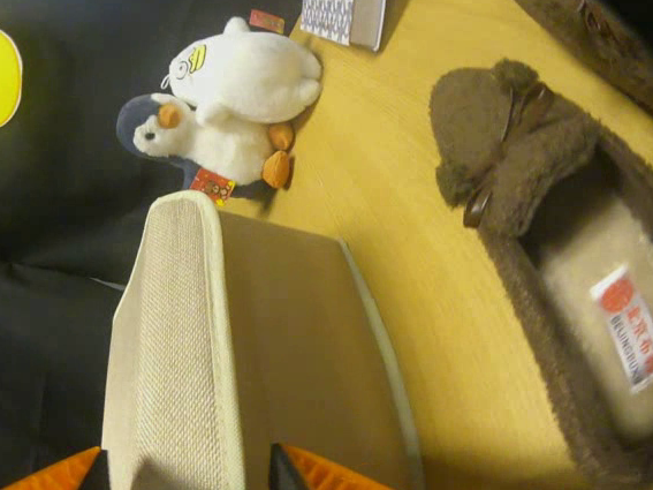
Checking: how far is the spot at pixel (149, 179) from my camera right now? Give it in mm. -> approx. 745 millimeters
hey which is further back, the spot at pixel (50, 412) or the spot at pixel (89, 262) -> the spot at pixel (89, 262)
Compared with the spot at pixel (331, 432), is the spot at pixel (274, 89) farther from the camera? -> yes
